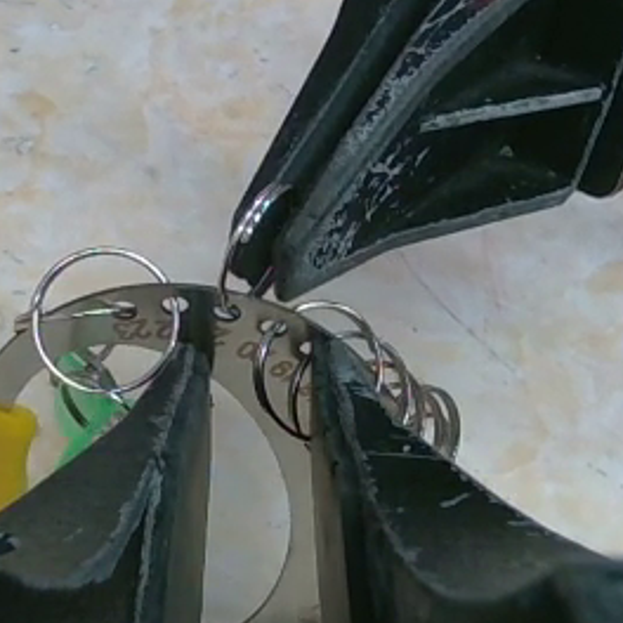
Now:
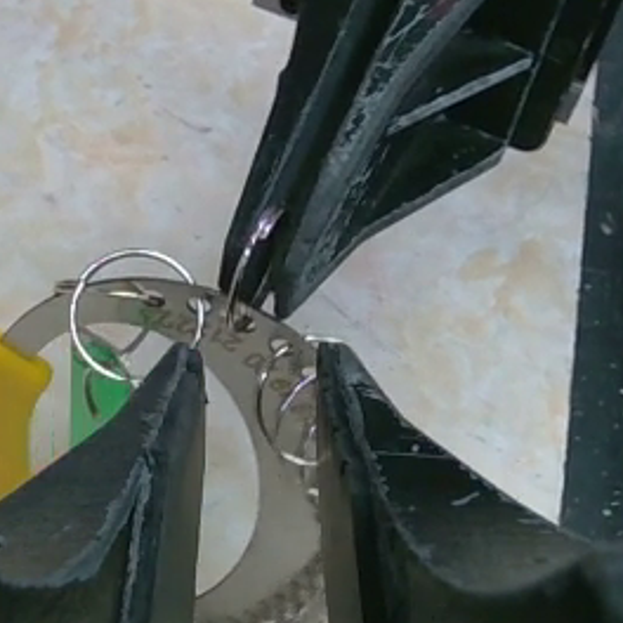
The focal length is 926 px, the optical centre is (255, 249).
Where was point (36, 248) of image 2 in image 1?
[132, 223]
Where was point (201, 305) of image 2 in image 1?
moved
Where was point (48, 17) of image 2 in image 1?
out of view
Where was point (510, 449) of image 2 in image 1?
out of view
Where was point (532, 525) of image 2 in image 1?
on the gripper
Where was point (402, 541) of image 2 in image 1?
on the gripper
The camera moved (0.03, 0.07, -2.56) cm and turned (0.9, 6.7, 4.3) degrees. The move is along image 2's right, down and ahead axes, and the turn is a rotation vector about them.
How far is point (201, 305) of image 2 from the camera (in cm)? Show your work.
Same point in image 1: it moved, so can't triangulate
Estimated depth ≈ 15.7 cm
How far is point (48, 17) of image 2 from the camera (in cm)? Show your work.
Same point in image 1: out of view, so can't triangulate
Estimated depth ≈ 46.9 cm
